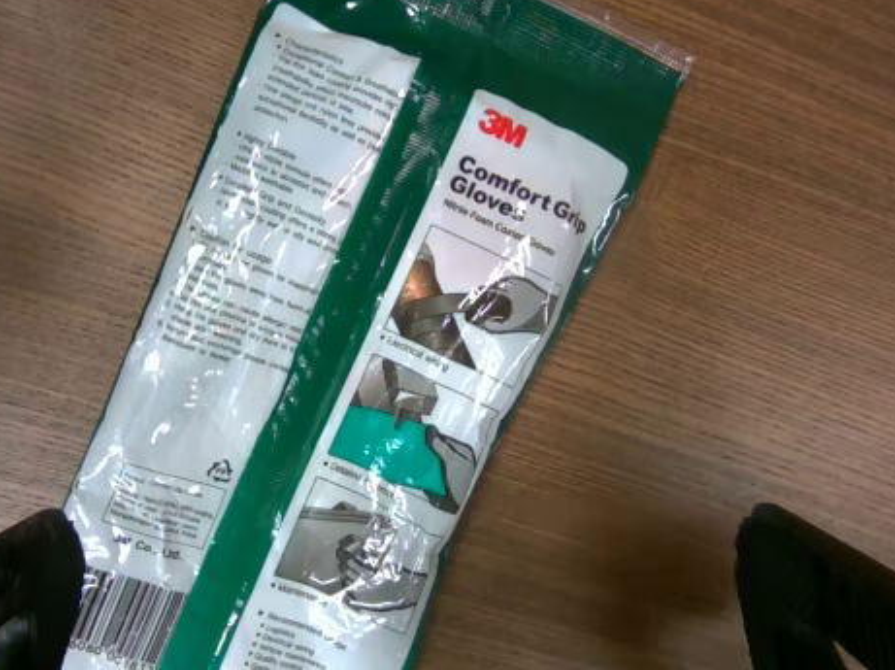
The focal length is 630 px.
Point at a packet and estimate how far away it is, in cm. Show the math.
Location: (445, 115)
Opposite edges: (164, 264), (510, 414)
Apparent span = sqrt((510 - 164)**2 + (414 - 264)**2) = 377 px
Actual span ~ 12.6 cm
Depth = focal length * actual span / apparent span = 630 * 12.6 / 377 = 21.1 cm
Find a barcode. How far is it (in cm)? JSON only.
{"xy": [131, 610], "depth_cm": 21.3}
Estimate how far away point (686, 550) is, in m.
0.244
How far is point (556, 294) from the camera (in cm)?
22.1
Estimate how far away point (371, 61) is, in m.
0.204
